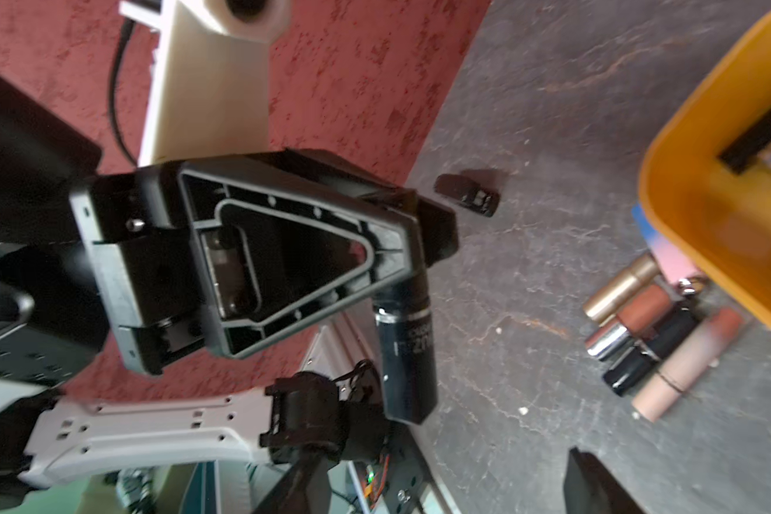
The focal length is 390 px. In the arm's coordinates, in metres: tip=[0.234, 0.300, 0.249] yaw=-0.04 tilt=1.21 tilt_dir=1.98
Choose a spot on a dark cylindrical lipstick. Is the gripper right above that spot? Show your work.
Dark cylindrical lipstick: pixel (407, 355)
Where the gripper would land: (749, 499)
Gap right in the picture ~ -0.026 m
Gap up in the picture ~ 0.035 m
Picture right, in the arm's axes = (cos(yaw), sin(yaw)) = (cos(-0.04), sin(-0.04)) = (0.999, -0.040)
Picture up, in the arm's axes = (-sin(yaw), cos(yaw)) = (0.040, 0.999)
Move = gap right * picture right + gap up * picture up = -0.026 * (0.999, -0.040) + 0.035 * (0.040, 0.999) = (-0.025, 0.036) m
New position = tip + move = (0.234, 0.300) + (-0.025, 0.036) = (0.209, 0.336) m
Length of the move = sqrt((-0.025)**2 + 0.036**2) = 0.044 m
Lined up (within 0.02 m)? 0.044 >= 0.02, so no
